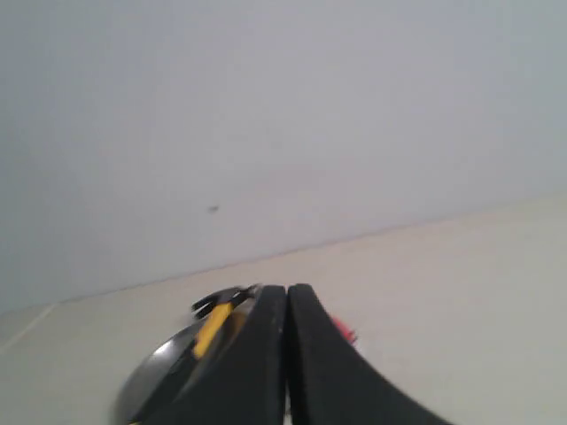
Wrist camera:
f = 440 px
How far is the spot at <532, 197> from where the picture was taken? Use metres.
I'd say 0.657 m.
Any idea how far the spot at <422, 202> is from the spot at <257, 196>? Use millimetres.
About 271 mm.
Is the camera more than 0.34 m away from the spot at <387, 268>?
yes
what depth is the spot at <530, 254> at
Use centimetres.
It's roughly 56.2 cm from the lens.
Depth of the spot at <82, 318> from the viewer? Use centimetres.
I'd estimate 81.2 cm.
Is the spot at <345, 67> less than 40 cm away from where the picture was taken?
no
